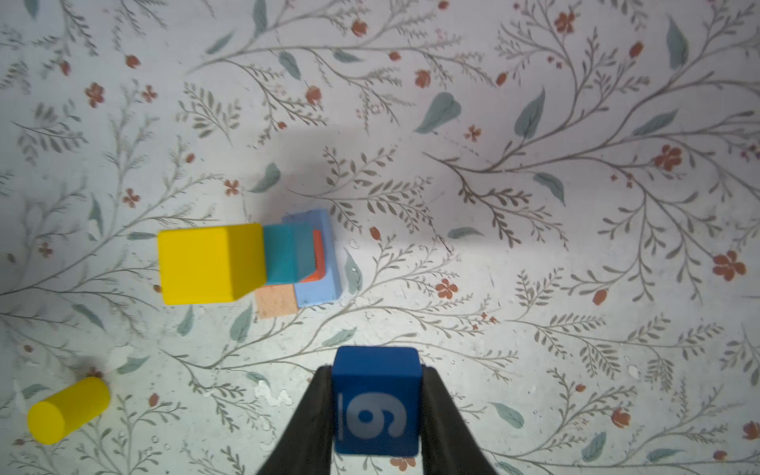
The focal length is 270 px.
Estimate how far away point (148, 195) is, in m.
0.205
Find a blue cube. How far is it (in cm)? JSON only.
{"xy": [376, 373], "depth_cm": 8.3}
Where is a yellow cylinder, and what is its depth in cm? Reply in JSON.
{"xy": [85, 406], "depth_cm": 19.9}
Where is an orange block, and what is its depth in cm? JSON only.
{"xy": [320, 271], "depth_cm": 16.9}
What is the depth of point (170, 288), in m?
0.106
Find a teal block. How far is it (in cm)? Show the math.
Position in the image: (289, 240)
Edge pixels: (287, 224), (291, 283)
Apparent span = √((291 - 287)² + (283 - 224)²) = 59 px
Physical span ≈ 2.8 cm
Distance = focal length × physical span / apparent span = 270 × 2.8 / 59 = 12.8 cm
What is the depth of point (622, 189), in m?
0.175
